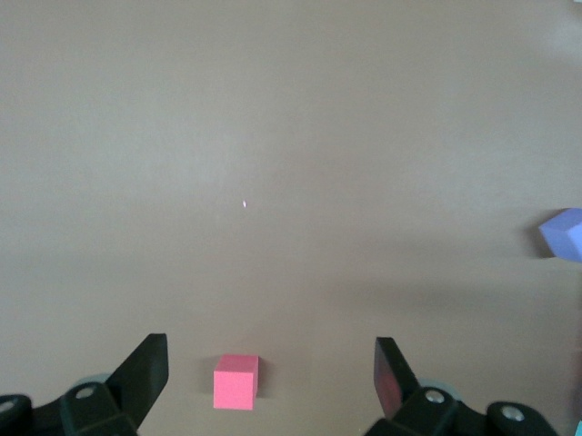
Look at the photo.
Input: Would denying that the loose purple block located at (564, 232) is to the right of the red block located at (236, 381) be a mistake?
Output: yes
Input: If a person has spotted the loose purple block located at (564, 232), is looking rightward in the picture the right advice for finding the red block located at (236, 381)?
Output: no
